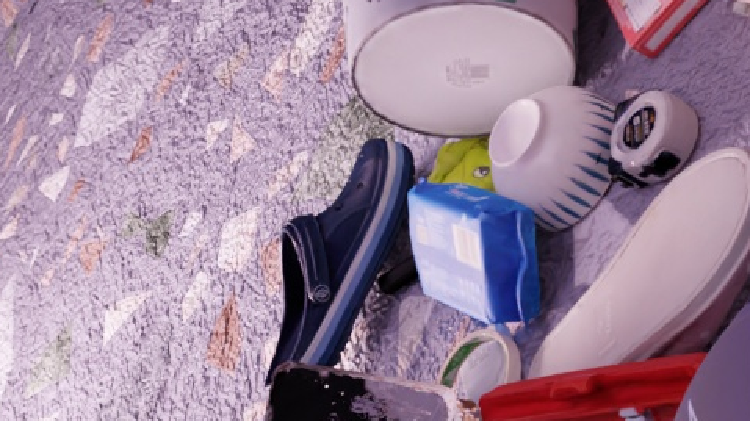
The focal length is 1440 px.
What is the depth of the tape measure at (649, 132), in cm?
104.5
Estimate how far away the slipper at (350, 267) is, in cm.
127.7
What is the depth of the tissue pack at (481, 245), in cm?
112.6
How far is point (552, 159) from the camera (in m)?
1.086
